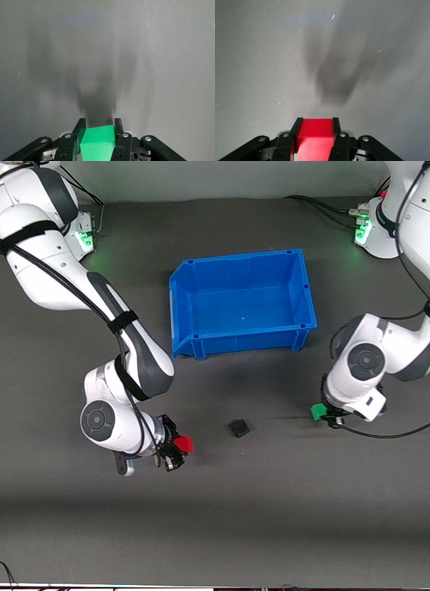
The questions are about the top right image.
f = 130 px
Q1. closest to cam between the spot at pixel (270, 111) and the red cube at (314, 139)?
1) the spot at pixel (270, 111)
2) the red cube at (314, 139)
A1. 2

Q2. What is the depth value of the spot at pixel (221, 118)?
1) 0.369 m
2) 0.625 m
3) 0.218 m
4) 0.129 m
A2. 3

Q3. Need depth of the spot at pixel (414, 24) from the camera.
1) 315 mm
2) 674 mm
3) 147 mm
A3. 3

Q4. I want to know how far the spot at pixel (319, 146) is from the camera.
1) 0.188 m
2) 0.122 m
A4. 2

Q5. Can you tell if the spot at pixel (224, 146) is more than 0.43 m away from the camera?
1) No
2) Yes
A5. 1

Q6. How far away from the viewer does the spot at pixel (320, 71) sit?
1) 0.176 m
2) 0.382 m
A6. 1

